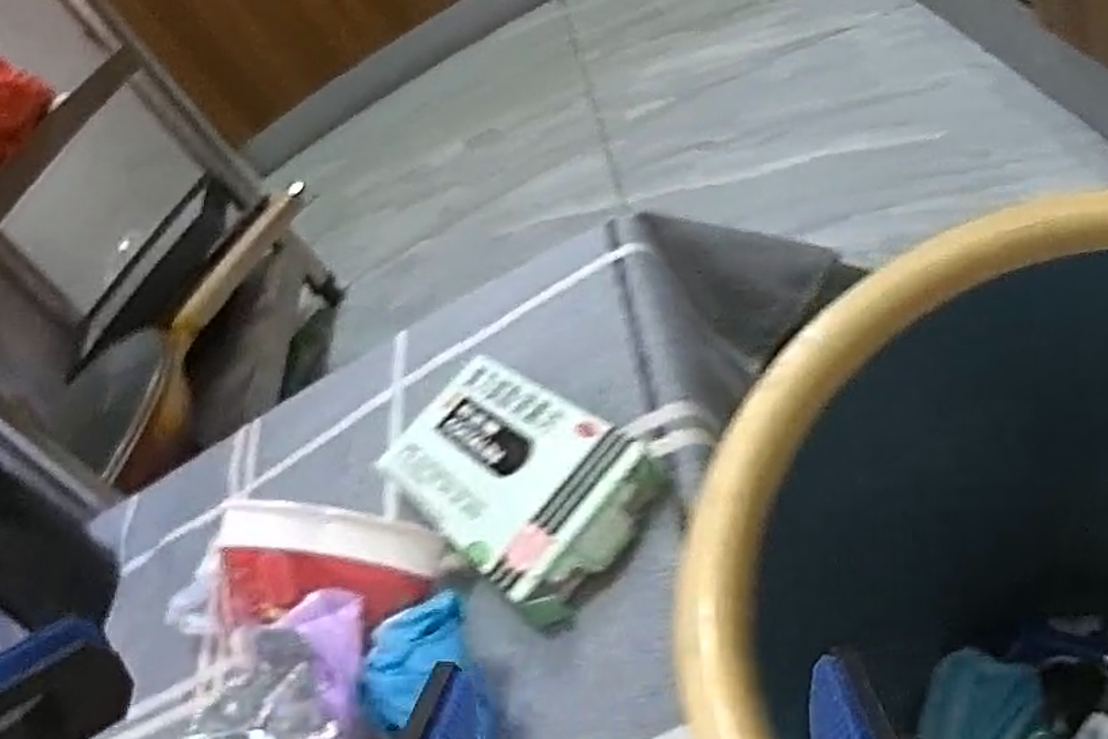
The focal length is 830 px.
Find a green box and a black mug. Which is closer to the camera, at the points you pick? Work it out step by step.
Green box: at (527, 487), depth ≈ 30.2 cm
Black mug: at (14, 554), depth ≈ 38.9 cm
Comparison: 30.2 < 38.9
Answer: green box
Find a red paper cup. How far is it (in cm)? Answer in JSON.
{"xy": [311, 554], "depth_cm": 29.5}
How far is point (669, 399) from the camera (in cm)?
32.3
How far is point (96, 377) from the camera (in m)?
0.726
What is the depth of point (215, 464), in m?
0.476
